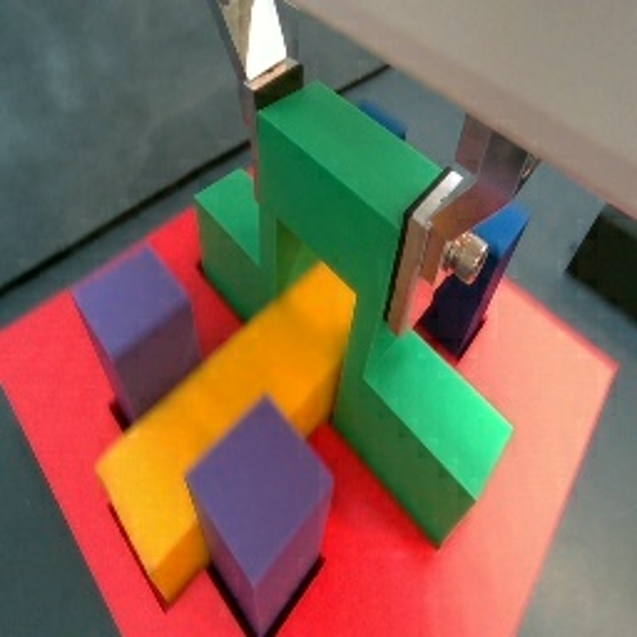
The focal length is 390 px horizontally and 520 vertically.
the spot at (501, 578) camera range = 15.0 centimetres
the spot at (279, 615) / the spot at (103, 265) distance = 23.3 centimetres
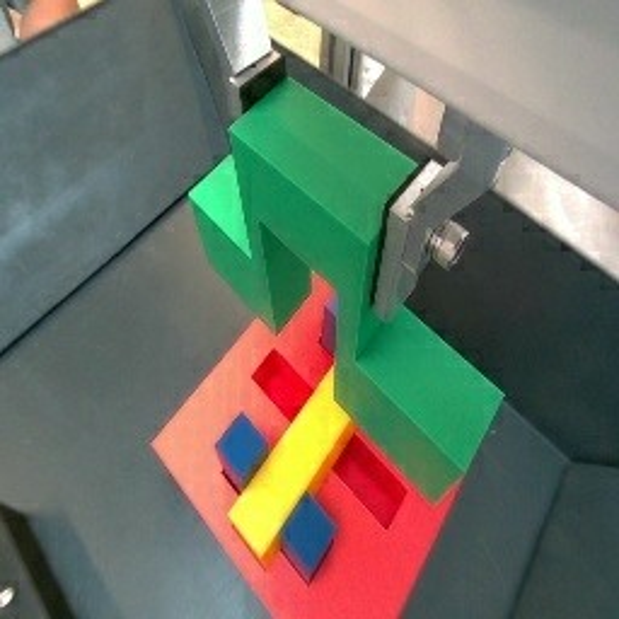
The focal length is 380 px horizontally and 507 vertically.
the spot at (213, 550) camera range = 35.6 centimetres
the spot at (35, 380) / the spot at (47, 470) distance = 8.6 centimetres
